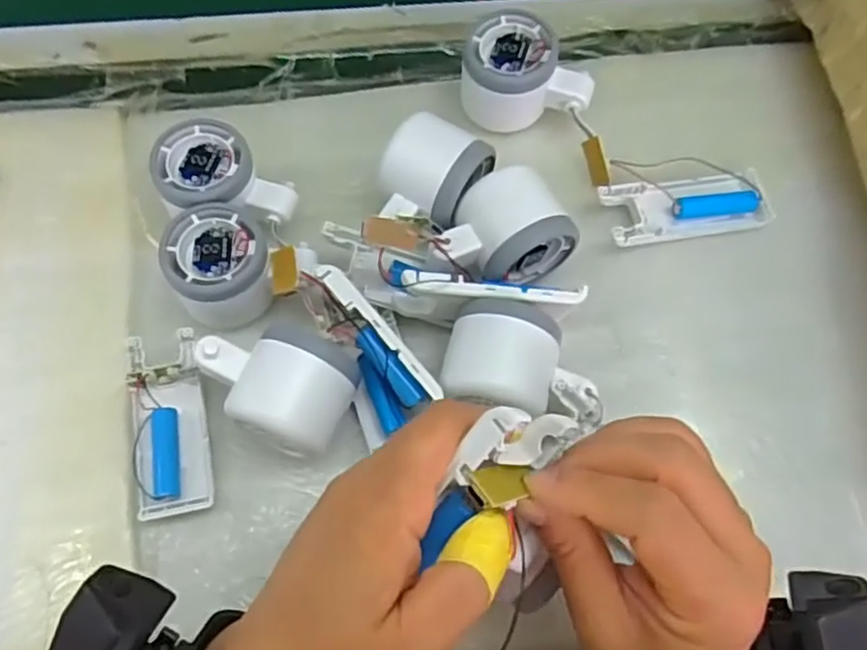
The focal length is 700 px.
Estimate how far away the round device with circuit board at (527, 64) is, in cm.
45.6
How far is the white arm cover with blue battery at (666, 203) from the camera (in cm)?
43.7
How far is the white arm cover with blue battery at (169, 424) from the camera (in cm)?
38.3
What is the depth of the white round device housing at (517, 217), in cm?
41.3
